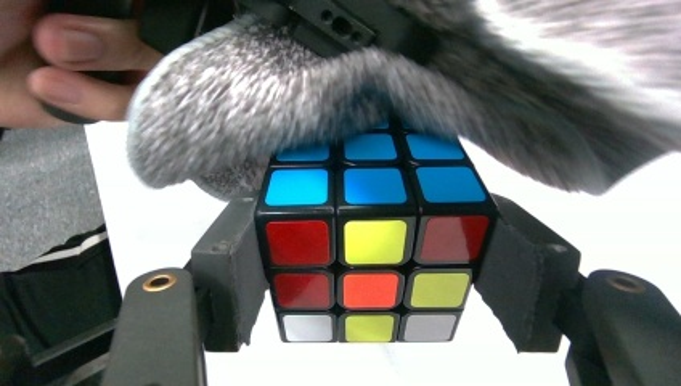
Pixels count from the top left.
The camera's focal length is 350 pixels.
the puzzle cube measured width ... 52 millimeters
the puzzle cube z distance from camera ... 76 millimeters
